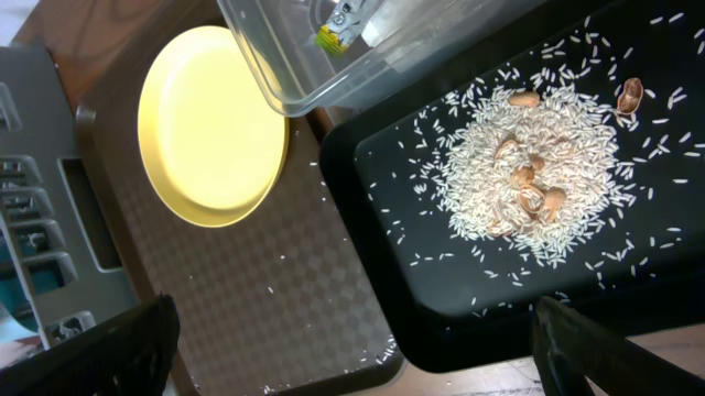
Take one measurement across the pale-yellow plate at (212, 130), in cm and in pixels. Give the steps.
Real size ≈ 17.9 cm
Opposite edges: (158, 56), (254, 209)
Size in pixels = √((254 − 158)² + (209 − 56)²) = 181 px
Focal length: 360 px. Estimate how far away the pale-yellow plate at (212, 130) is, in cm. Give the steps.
Distance = focal length × real size ÷ size in pixels = 360 × 17.9 ÷ 181 = 35.6 cm
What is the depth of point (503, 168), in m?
0.245
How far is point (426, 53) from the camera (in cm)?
21.6
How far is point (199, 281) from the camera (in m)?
0.385
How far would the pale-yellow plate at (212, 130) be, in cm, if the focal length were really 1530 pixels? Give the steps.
Distance = focal length × real size ÷ size in pixels = 1530 × 17.9 ÷ 181 = 151.3 cm
